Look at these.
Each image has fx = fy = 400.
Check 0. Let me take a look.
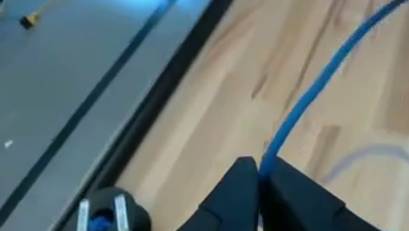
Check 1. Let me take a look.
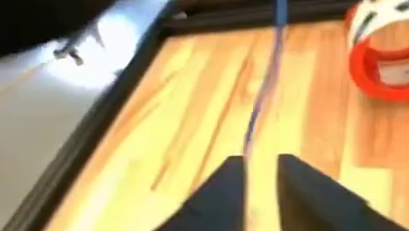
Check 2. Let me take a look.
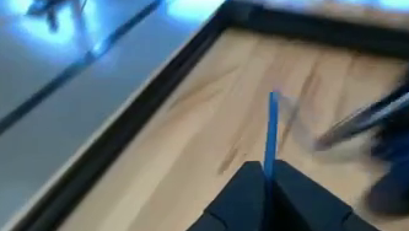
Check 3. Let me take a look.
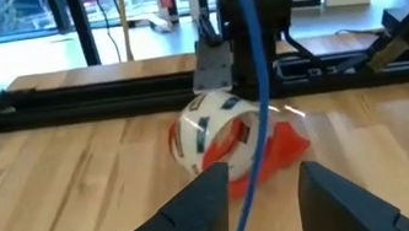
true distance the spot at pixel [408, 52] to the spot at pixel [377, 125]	0.154 meters
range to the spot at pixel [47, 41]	3.221 meters
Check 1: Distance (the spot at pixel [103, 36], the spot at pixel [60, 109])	0.717 meters
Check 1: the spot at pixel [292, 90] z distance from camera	0.417 meters
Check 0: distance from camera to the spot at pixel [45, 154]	1.730 meters
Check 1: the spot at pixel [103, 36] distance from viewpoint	2.695 meters
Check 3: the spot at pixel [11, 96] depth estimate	0.575 meters
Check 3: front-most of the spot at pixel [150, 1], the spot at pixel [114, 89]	the spot at pixel [114, 89]
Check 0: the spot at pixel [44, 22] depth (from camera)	2.520 meters
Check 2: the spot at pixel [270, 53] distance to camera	0.531 meters
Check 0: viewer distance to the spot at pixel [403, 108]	0.364 meters
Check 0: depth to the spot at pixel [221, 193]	0.081 meters
